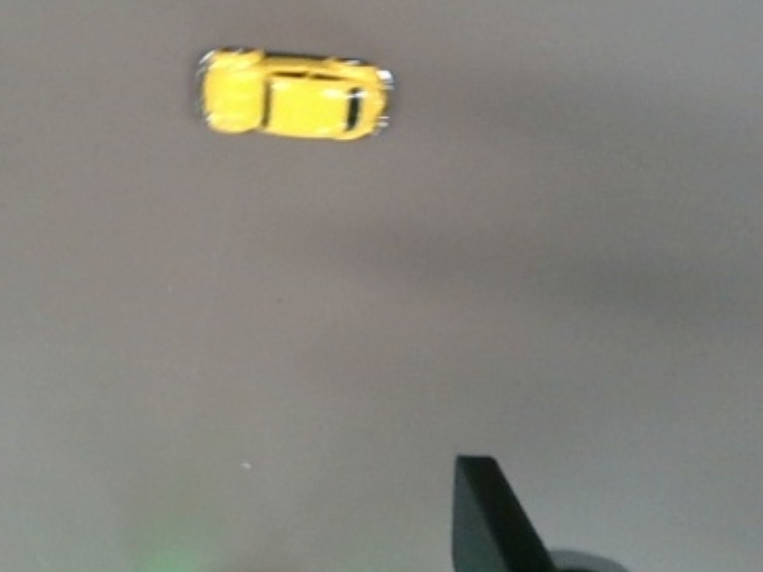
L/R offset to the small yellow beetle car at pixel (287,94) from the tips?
right: 19mm
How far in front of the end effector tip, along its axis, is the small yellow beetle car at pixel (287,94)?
298mm
